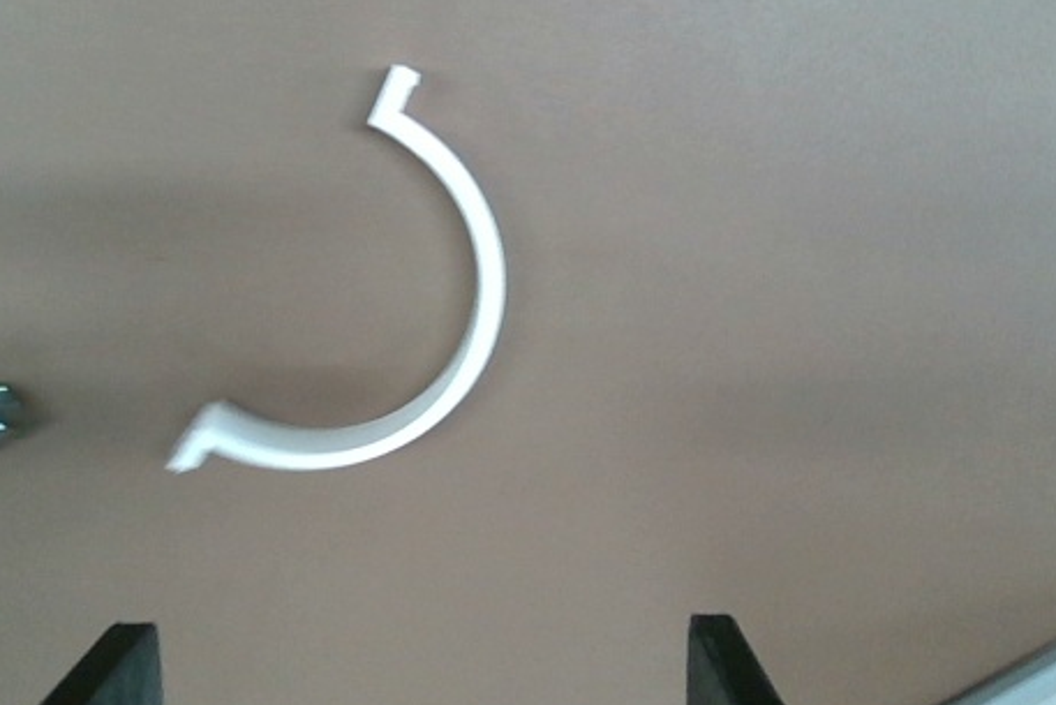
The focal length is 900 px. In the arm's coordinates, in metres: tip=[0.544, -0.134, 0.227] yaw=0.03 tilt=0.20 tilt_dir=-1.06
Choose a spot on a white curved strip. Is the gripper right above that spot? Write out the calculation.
White curved strip: at (229, 431)
Spot straight below the gripper: (411, 303)
Offset right in the picture ≈ -0.081 m
Offset up in the picture ≈ -0.050 m
Picture right, in the arm's axes = (cos(yaw), sin(yaw)) = (cos(0.03), sin(0.03)) = (1.000, 0.030)
Picture up, in the arm's axes = (-sin(yaw), cos(yaw)) = (-0.030, 1.000)
Move = offset right × picture right + offset up × picture up = -0.081 × (1.000, 0.030) + (-0.050) × (-0.030, 1.000) = (-0.080, -0.052) m
Goal = tip + move = (0.544, -0.134) + (-0.080, -0.052) = (0.464, -0.186) m
Length of the move = √((-0.080)² + (-0.052)²) = 0.095 m
Lined up (within 0.02 m)? 0.095 ≥ 0.02, so no
